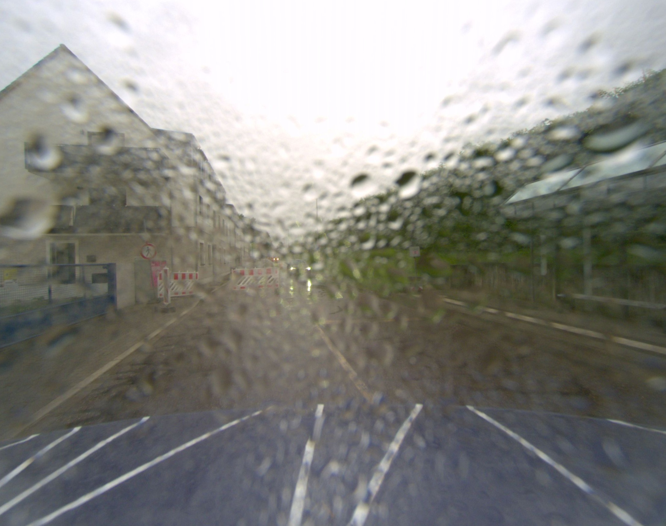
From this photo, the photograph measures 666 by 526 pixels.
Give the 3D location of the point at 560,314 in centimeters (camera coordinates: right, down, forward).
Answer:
(518, 116, 689)

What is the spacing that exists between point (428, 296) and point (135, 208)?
45.8 feet

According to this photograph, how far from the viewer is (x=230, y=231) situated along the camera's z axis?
31.5 metres

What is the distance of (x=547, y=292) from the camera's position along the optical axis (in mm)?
8084

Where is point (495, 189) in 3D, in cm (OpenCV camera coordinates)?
(611, -275, 1120)

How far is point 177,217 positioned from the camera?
1545 cm

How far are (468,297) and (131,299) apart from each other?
11810 mm

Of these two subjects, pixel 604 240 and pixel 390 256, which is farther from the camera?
pixel 390 256

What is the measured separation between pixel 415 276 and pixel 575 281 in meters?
6.49

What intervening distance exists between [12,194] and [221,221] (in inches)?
524

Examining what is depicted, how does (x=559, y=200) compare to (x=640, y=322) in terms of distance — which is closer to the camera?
(x=559, y=200)

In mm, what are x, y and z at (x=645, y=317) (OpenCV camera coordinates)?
(6171, 1082, 6044)

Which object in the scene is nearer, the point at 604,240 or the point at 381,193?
the point at 604,240

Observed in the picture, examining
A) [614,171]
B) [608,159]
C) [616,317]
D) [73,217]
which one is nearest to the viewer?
[614,171]

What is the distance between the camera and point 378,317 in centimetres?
807

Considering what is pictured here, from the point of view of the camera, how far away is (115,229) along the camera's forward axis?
13.6 meters

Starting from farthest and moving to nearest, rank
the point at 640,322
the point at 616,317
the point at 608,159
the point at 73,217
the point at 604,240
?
1. the point at 73,217
2. the point at 604,240
3. the point at 608,159
4. the point at 616,317
5. the point at 640,322

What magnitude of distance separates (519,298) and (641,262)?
267cm

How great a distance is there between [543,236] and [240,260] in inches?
1629

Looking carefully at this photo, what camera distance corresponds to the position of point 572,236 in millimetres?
8969

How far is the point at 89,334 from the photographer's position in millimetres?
6699

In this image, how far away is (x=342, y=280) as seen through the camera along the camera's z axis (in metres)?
19.4

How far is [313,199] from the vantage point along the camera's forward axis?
3265cm
